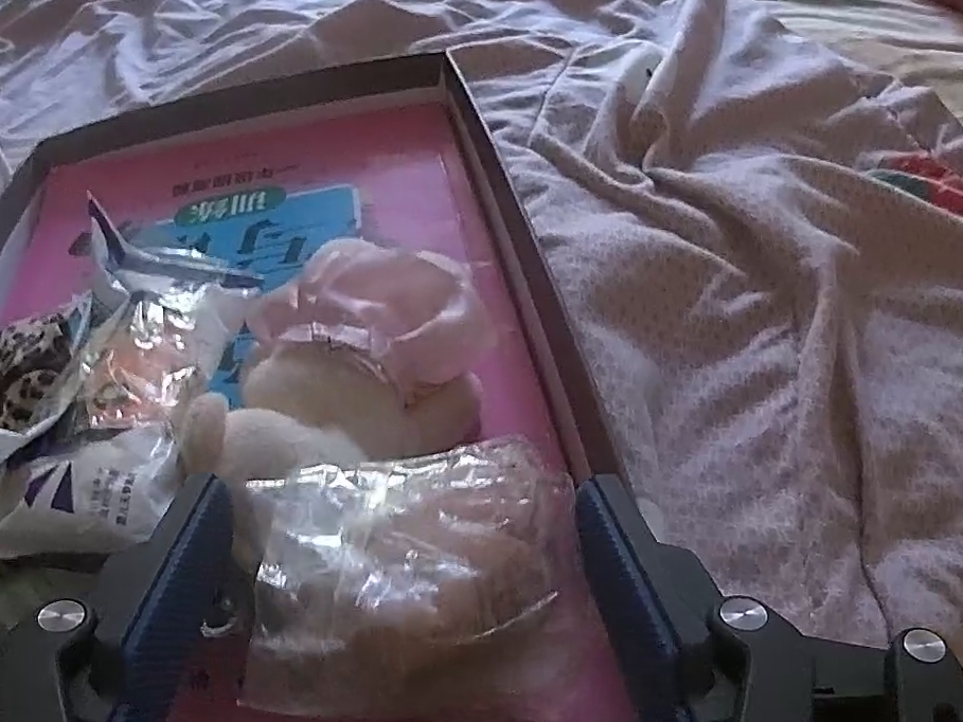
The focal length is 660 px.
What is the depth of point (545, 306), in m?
0.179
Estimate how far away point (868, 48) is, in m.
0.339
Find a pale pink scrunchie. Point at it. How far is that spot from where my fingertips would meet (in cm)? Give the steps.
Where the fingertips would meet: at (414, 494), depth: about 12.9 cm
Pale pink scrunchie: at (400, 308), depth: about 16.7 cm
Ahead = object depth - fingertip depth = 16.7 - 12.9 = 3.8 cm
Right of the fingertips: about -0.3 cm
Down from the fingertips: about -3.8 cm
Distance = sqrt(ahead^2 + right^2 + down^2) = sqrt(3.8^2 + (-0.3)^2 + (-3.8)^2) = 5.4 cm
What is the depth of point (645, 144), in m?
0.271
